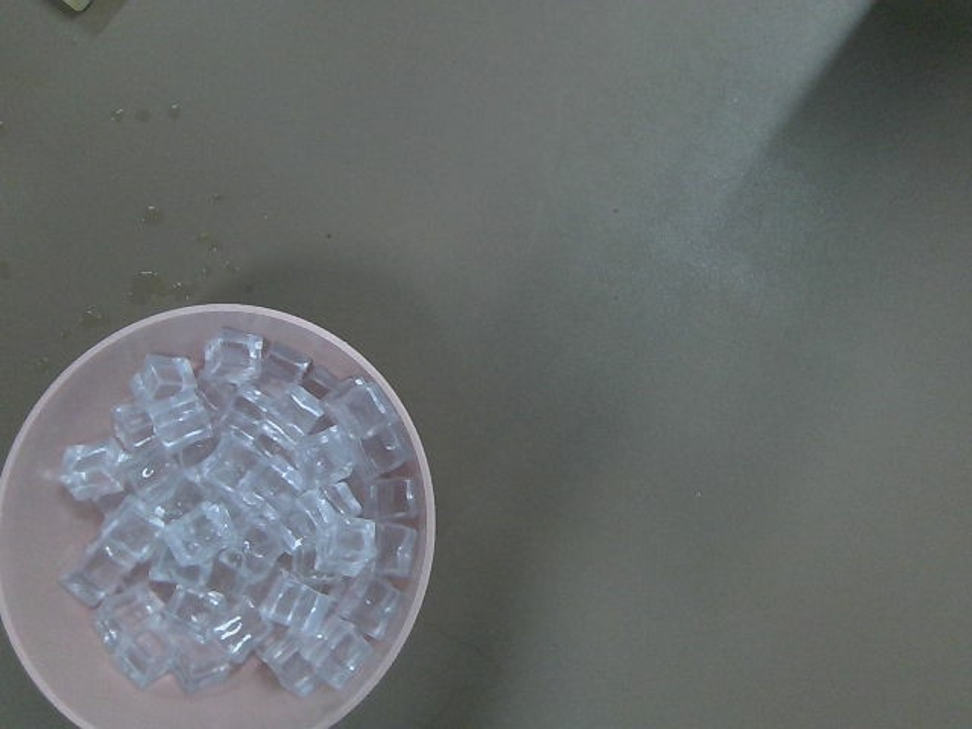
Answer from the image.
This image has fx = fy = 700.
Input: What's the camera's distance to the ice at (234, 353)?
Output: Approx. 35.1 cm
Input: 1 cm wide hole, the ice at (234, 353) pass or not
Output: No
